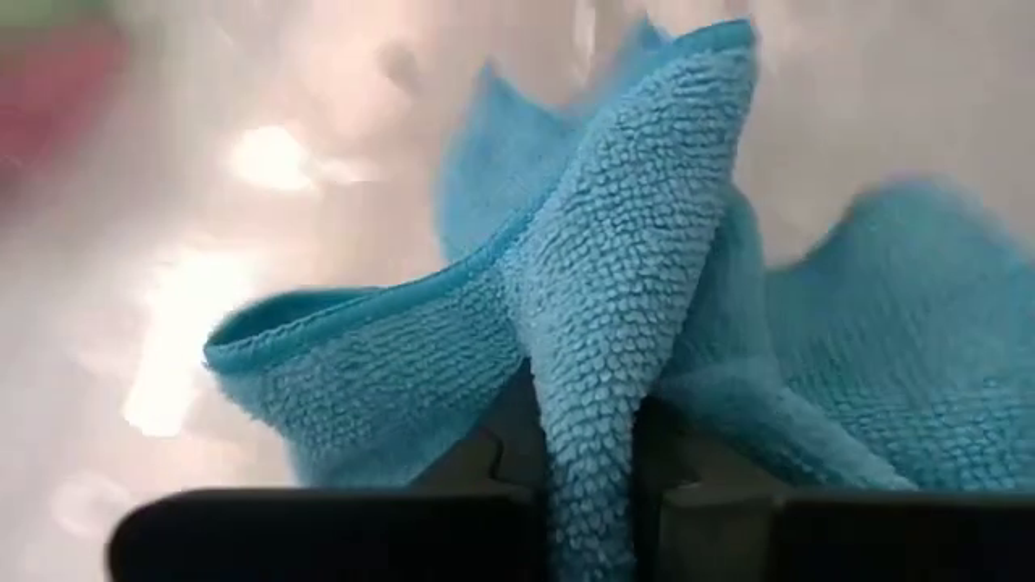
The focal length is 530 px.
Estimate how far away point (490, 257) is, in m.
0.116
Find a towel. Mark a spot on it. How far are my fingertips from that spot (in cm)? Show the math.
Where the fingertips would meet: at (569, 388), depth ≈ 11.0 cm
Towel: at (846, 361), depth ≈ 12.6 cm
Forward = object depth − fingertip depth = 12.6 − 11.0 = 1.6 cm
Right of the fingertips ≈ 6.9 cm
Down from the fingertips ≈ -0.3 cm
Straight-line distance = √(forward² + right² + down²) = √(1.6² + 6.9² + (-0.3)²) = 7.1 cm
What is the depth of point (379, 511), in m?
0.034
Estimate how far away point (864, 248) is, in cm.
13.9
